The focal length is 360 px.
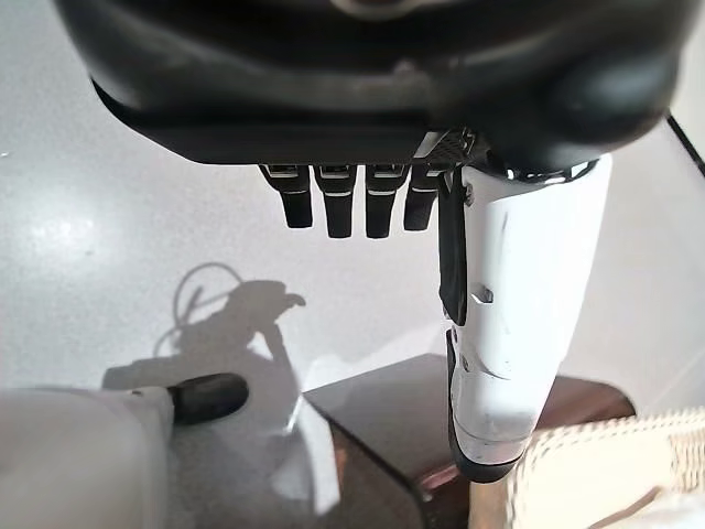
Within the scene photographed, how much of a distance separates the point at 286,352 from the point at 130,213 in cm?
33.7

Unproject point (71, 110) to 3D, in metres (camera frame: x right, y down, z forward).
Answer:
(-0.478, -0.242, 0.583)

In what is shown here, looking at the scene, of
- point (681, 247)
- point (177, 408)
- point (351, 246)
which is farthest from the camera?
point (681, 247)

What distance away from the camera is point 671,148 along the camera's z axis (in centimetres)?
110.4

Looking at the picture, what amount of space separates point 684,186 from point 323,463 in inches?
50.26

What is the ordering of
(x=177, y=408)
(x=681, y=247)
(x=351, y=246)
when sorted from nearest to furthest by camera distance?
(x=177, y=408), (x=351, y=246), (x=681, y=247)

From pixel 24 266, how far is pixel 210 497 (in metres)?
0.42

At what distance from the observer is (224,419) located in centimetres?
54.2

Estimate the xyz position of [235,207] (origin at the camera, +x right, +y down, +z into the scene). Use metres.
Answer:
(-0.227, -0.090, 0.636)

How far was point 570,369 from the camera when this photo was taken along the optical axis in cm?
75.1

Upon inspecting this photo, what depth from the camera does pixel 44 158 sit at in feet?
1.80

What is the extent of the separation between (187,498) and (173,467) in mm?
47

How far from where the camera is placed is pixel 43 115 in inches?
22.26

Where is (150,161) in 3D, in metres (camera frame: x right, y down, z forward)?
(-0.360, -0.164, 0.606)

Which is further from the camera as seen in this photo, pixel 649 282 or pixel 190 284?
pixel 649 282

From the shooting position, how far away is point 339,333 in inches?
25.10

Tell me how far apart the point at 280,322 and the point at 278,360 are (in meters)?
0.06

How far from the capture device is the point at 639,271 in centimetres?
90.4

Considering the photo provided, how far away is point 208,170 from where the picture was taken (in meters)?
0.64

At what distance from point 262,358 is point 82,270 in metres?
0.30

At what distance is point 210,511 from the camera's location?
0.51 metres

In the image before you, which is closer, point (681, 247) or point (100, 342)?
point (100, 342)

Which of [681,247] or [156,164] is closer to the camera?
[156,164]
